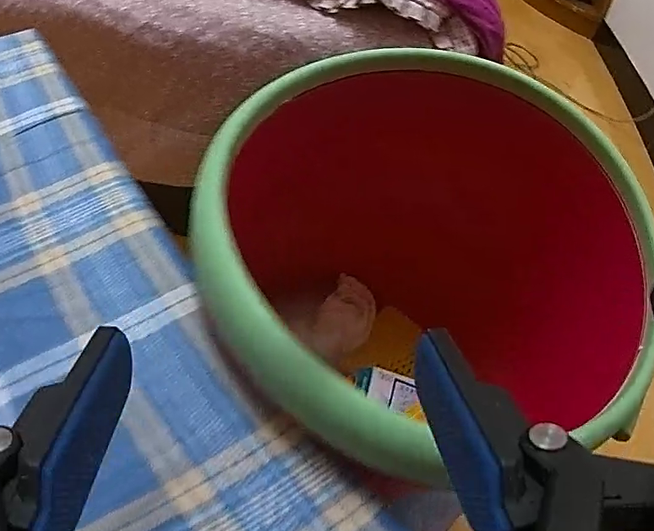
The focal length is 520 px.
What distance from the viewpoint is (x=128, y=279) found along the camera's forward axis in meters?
0.206

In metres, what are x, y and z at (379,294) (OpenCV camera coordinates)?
(0.046, 0.026, 0.456)

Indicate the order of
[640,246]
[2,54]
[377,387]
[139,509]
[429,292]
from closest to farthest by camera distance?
[139,509] < [640,246] < [2,54] < [377,387] < [429,292]

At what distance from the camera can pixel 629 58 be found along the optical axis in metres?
1.659

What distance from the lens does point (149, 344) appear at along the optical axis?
190 mm

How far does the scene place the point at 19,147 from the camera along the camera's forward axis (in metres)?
0.236

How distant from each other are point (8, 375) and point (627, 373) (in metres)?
0.265

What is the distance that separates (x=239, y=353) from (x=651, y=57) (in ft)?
6.386

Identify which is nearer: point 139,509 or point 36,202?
point 139,509

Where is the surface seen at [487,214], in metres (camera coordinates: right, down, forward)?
(0.116, -0.035, 0.363)

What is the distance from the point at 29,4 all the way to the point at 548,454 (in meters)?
0.751

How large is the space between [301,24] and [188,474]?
534 millimetres

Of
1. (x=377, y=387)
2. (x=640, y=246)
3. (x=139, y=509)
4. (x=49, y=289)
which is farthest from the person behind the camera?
(x=377, y=387)

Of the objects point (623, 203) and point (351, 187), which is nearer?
point (623, 203)

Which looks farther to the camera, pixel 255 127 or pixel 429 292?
pixel 429 292

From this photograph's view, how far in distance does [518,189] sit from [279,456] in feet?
0.807

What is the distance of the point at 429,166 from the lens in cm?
35.2

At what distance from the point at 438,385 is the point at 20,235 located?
19.3 cm

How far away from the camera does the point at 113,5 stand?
1.831ft

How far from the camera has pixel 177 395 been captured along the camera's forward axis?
18.1 cm

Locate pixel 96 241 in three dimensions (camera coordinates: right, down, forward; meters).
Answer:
(-0.101, -0.009, 0.214)

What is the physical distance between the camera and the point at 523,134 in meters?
0.310

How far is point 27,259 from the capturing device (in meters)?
0.199
